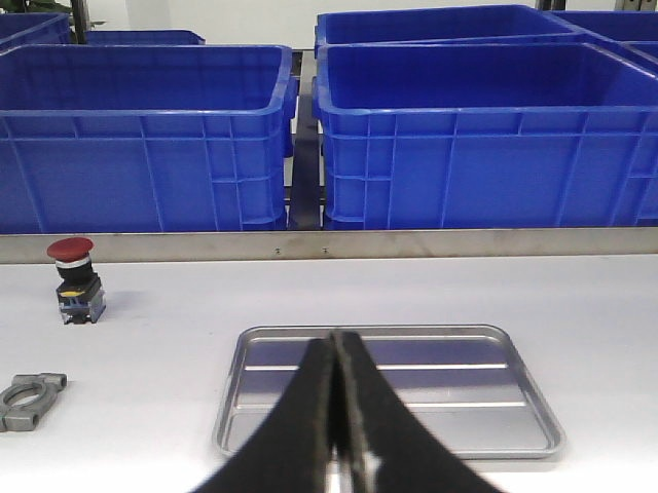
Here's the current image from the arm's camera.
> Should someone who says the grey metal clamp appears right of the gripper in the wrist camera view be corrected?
Yes.
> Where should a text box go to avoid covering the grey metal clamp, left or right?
Right.
